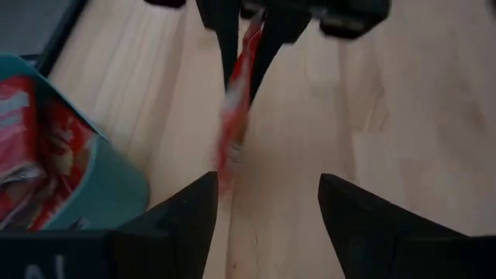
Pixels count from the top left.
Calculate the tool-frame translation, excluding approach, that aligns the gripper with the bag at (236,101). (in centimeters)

Left 1.9 centimeters, up 2.4 centimeters.

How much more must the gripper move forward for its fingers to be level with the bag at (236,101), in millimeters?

65 millimeters.

